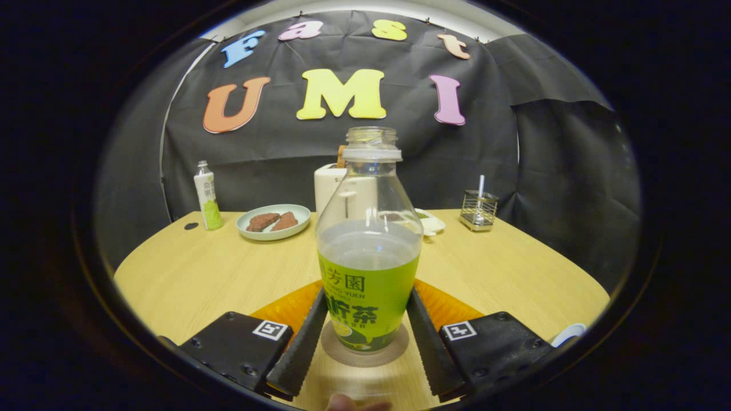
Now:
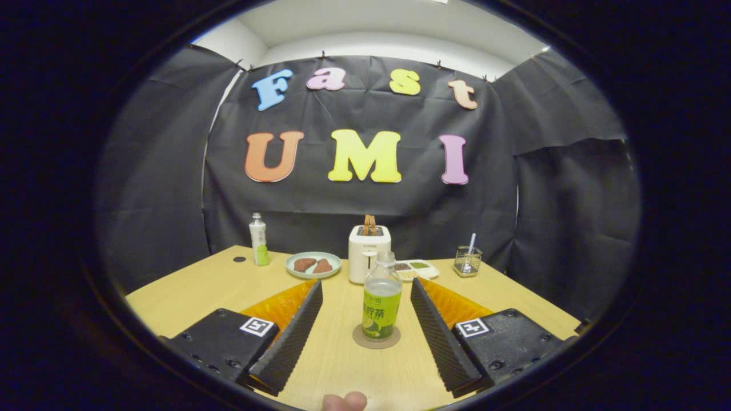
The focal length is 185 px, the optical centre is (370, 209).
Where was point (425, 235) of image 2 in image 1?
[418, 182]
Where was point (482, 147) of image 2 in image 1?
[477, 93]
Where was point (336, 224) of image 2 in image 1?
[307, 170]
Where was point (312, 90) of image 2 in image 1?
[284, 41]
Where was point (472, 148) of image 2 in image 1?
[467, 93]
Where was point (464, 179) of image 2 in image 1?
[460, 120]
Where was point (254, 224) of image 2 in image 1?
[198, 174]
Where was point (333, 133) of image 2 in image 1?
[305, 73]
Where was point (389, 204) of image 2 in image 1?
hidden
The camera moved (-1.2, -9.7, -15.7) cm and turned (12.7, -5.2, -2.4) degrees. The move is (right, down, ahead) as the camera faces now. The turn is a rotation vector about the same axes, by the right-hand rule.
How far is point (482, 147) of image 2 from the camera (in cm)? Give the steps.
Same point in image 1: (477, 93)
Lens distortion: too large to triangulate
Depth by eye: about 83.5 cm
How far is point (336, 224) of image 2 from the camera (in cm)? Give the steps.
Same point in image 1: (307, 170)
Lens distortion: too large to triangulate
Depth by eye: about 78.5 cm
